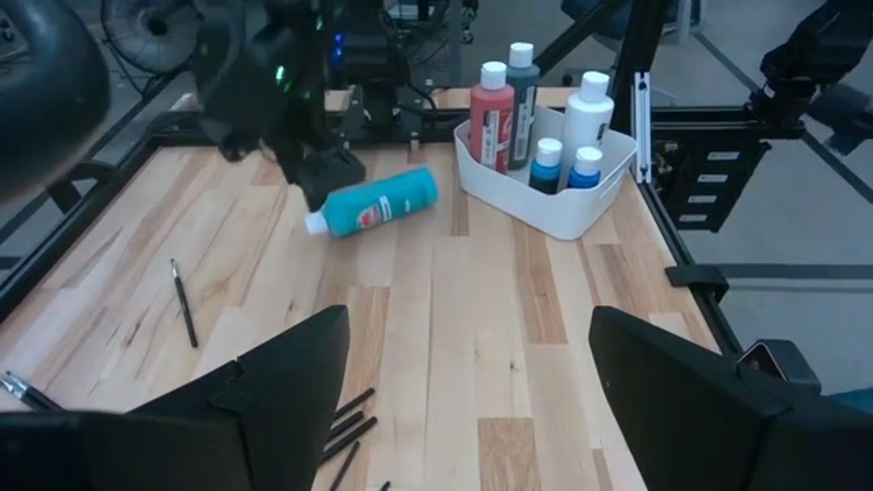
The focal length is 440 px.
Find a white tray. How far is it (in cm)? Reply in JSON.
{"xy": [562, 213], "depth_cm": 49.7}
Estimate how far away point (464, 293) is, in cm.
47.3
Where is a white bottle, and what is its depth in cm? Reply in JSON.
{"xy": [587, 113], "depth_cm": 46.6}
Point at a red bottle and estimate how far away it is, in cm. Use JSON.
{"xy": [493, 94], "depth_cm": 49.7}
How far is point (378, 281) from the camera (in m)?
0.489
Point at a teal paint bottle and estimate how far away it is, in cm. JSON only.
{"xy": [364, 205], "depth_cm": 52.3}
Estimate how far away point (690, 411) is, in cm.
7.2
